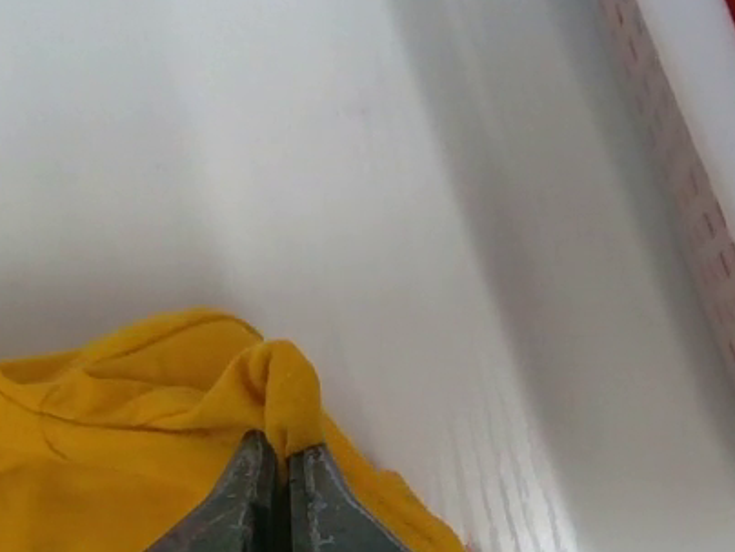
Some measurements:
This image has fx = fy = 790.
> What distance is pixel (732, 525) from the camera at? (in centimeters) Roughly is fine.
23 cm, roughly.
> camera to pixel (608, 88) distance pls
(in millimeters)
Looks like 254 mm.
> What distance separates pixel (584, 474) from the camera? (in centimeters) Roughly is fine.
Close to 23 cm.
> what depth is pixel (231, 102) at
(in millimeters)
Pixel (231, 102) sits about 250 mm away.
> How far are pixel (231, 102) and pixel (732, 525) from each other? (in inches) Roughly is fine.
Around 8 in, point to point.
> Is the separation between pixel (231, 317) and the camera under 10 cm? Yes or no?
No.
